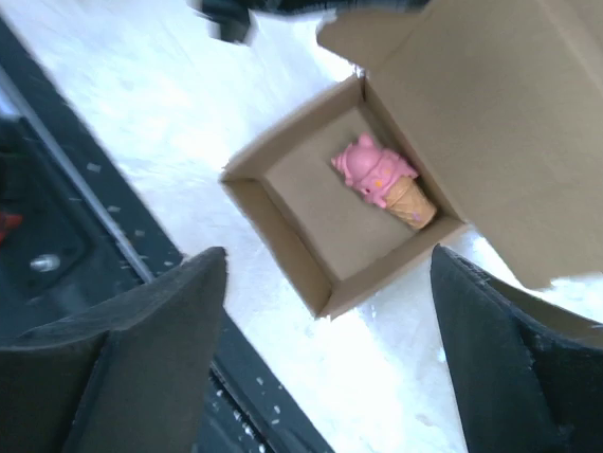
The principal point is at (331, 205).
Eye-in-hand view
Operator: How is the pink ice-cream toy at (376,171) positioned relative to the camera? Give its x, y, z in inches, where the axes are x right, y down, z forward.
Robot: (1.1, -0.8, 10.5)
